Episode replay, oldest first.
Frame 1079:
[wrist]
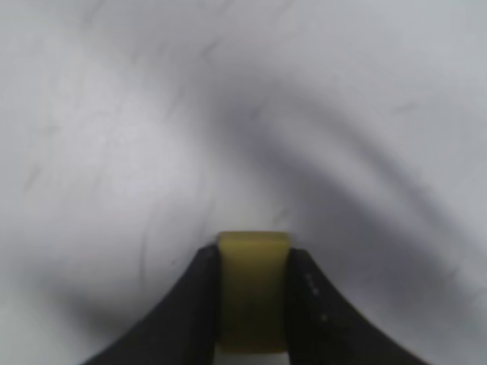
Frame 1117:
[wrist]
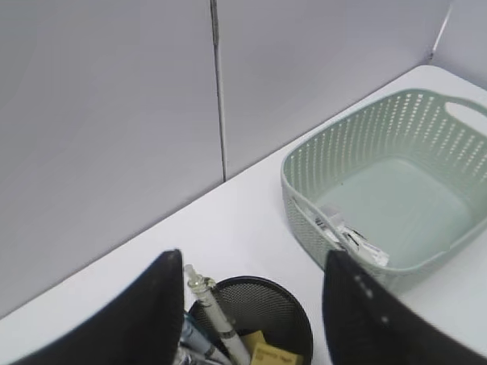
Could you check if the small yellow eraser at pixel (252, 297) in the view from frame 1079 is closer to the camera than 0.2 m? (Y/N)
Y
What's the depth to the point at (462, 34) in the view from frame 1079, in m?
0.118 m or so.
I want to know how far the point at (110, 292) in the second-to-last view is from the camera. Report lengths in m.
It's 0.124 m away.
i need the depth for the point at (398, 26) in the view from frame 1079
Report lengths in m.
0.117 m from the camera.
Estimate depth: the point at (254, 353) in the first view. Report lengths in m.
The camera is 0.117 m from the point at (254, 353) in the first view.
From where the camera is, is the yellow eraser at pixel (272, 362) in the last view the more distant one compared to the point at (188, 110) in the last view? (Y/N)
N
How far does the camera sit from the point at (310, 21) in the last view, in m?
Approximately 0.389 m.
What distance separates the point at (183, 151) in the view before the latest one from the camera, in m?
That's 0.119 m.
